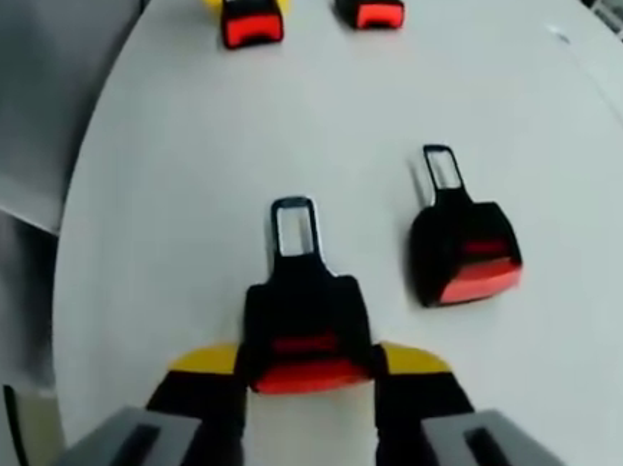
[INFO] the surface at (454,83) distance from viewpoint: 20 cm
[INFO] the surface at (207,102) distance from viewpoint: 19 cm
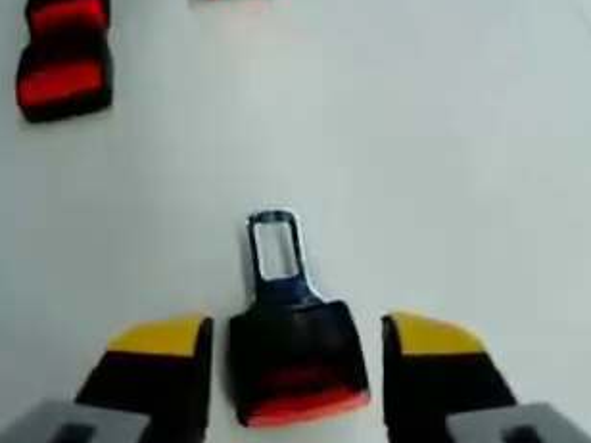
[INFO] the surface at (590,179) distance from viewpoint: 21 cm
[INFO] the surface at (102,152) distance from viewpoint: 18 cm
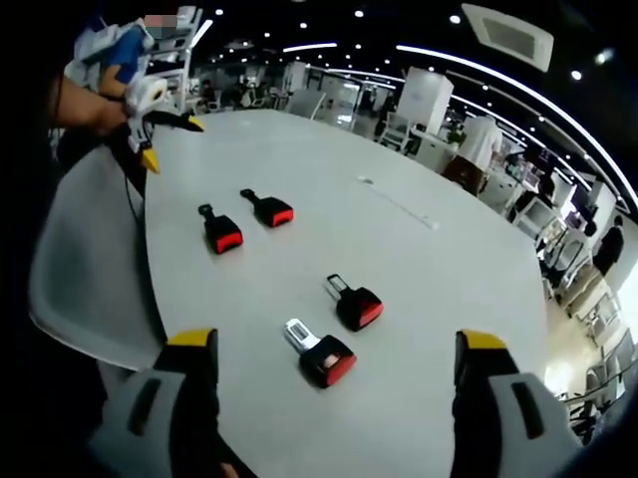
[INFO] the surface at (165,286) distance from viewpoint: 23 cm
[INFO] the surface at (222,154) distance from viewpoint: 61 cm
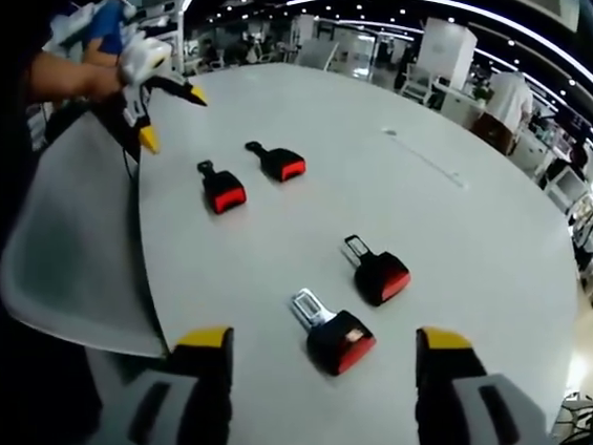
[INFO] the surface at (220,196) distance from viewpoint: 28 cm
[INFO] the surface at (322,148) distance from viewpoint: 43 cm
